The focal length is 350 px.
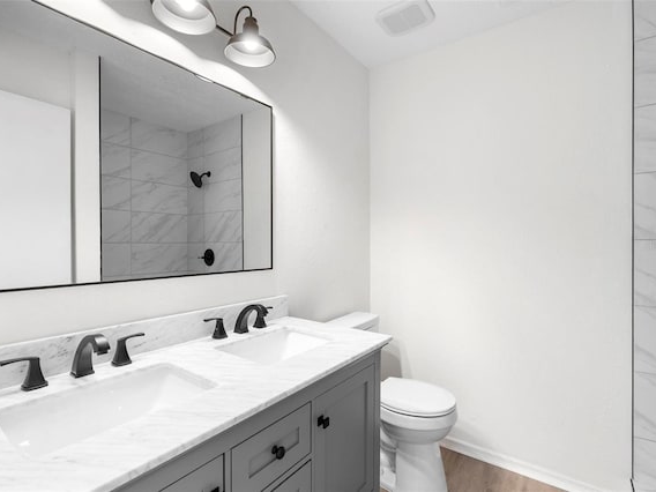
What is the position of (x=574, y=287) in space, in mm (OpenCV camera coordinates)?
(1289, 215, 1893)

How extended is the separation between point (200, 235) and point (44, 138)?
59 centimetres

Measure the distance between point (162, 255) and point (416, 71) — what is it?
2012 millimetres

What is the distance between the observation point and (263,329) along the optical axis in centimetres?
153

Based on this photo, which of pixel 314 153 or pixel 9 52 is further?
pixel 314 153

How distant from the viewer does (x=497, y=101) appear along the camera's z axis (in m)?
2.09

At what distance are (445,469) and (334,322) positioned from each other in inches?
40.6

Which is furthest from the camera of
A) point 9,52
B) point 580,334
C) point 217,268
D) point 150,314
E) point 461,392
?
point 461,392

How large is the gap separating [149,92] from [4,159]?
20.9 inches

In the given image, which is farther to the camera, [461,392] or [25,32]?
[461,392]

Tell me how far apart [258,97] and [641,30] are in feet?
6.01

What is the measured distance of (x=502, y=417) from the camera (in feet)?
6.81

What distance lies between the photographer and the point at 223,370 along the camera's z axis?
3.43ft

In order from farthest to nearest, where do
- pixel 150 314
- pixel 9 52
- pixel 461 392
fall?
pixel 461 392 > pixel 150 314 > pixel 9 52

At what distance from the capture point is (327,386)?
1.15m

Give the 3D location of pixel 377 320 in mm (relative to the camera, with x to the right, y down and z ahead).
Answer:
(312, 480, 2282)

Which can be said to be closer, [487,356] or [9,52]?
[9,52]

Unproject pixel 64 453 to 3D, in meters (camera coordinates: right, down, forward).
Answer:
(-0.48, 0.38, 0.63)

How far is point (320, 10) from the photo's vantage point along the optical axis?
1.95m

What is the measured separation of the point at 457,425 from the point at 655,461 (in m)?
0.89

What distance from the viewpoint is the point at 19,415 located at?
81 cm

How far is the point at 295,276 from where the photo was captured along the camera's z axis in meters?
1.91

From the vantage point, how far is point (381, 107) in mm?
2522
